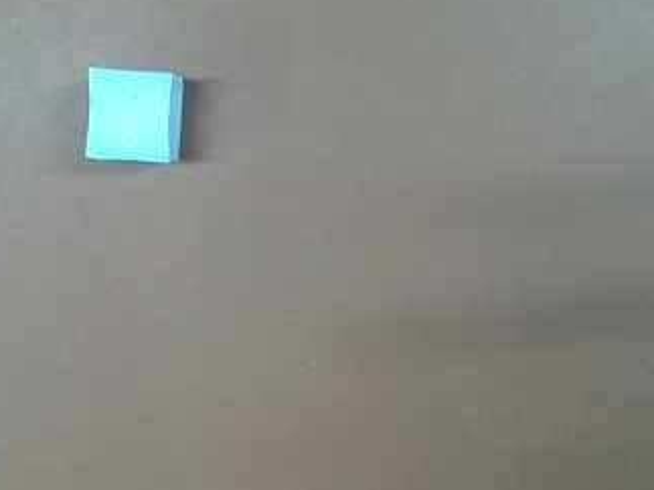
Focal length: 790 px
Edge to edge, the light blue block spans 6.2 cm.
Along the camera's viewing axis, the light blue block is 54.0 cm out.
